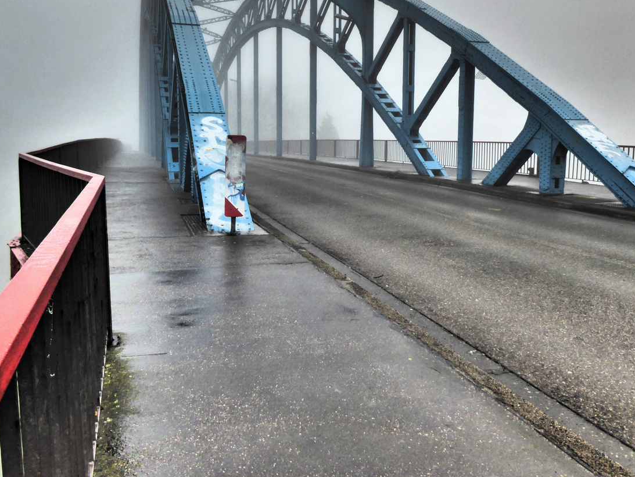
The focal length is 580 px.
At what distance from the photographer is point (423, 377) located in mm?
3767

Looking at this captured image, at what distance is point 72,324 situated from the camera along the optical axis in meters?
2.52

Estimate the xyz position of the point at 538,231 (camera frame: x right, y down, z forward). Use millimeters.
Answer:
(3517, -113, 9262)

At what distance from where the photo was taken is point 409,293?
5.83m

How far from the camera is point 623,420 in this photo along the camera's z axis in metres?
3.29

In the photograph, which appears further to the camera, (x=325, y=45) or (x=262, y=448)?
(x=325, y=45)

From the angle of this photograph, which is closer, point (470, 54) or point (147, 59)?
point (470, 54)

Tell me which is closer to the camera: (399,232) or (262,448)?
(262,448)

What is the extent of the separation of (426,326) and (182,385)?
213 centimetres

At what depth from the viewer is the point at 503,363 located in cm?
407

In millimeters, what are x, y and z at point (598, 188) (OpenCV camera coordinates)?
(7700, -1391, 15919)

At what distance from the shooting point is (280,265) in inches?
271

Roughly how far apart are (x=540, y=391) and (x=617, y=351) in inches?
40.7

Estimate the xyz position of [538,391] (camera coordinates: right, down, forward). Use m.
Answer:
(1.37, 0.94, 3.64)

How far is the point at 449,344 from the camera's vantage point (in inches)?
174

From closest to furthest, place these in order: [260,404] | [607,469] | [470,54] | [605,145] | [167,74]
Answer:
[607,469]
[260,404]
[605,145]
[470,54]
[167,74]

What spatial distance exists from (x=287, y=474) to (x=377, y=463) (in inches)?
17.2

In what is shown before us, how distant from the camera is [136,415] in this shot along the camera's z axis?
3221mm

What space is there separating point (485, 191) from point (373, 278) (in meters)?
9.53

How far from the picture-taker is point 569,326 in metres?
4.82

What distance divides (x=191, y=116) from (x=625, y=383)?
9596 millimetres

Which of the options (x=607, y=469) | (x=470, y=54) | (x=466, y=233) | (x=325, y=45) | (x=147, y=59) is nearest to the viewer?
(x=607, y=469)

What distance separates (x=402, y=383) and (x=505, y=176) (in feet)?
42.0
